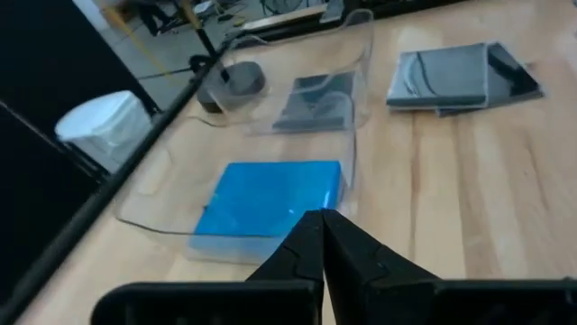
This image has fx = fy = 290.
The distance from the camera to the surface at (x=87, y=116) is 1.578 m.
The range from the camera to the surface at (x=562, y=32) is 0.428 m.
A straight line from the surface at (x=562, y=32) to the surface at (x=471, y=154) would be 0.275 m long.
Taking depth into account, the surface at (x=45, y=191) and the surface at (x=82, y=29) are 1.178 m apart.
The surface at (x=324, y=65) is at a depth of 0.591 m.
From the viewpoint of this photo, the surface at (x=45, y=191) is 1.704 m away.
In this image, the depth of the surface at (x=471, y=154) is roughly 0.342 m.
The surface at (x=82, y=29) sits 2.056 m from the camera.
